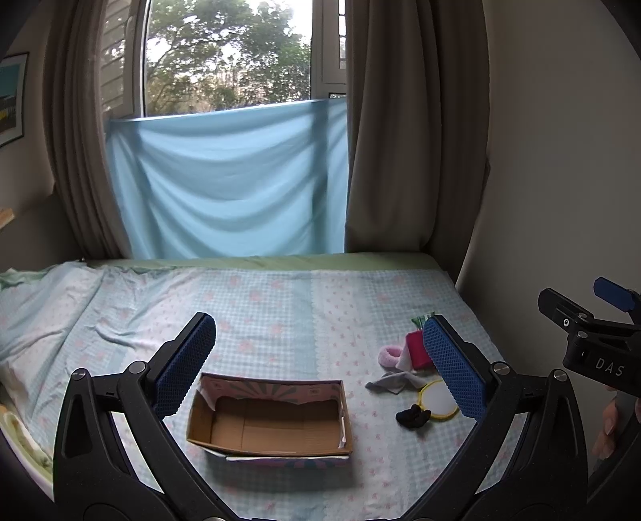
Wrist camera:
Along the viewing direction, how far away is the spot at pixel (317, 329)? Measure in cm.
70.3 centimetres
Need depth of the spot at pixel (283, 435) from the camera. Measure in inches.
16.6 inches
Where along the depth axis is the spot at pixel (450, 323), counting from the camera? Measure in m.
0.687 metres
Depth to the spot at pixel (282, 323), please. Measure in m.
0.721 metres
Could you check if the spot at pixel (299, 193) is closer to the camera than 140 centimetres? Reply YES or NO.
YES
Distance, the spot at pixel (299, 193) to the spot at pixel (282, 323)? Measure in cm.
63.2 centimetres
